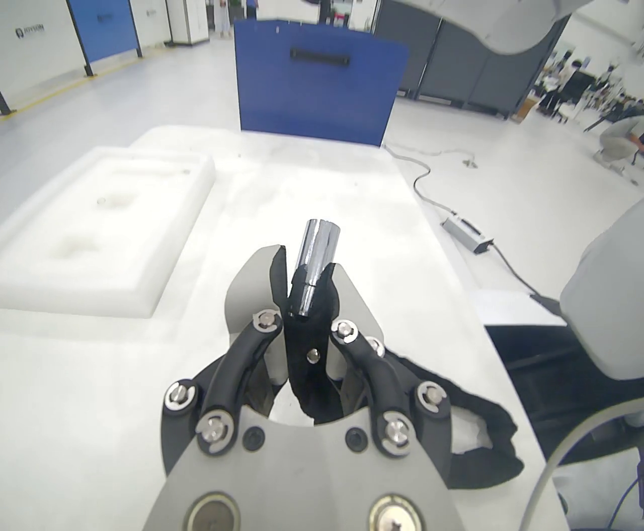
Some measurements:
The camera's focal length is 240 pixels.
<question>From where the camera sits, does the grey box at (461,232) lie nearer than the black sleeve at (483,436)?
A) No B) Yes</question>
<answer>A</answer>
<question>From where the camera sits, does the spot at (159,450) lie nearer than the blue board at (323,91)?
A) Yes B) No</question>
<answer>A</answer>
<question>From where the camera sits, does the spot at (60,219) lie nearer than the spot at (118,87)?
A) No B) Yes</question>
<answer>B</answer>
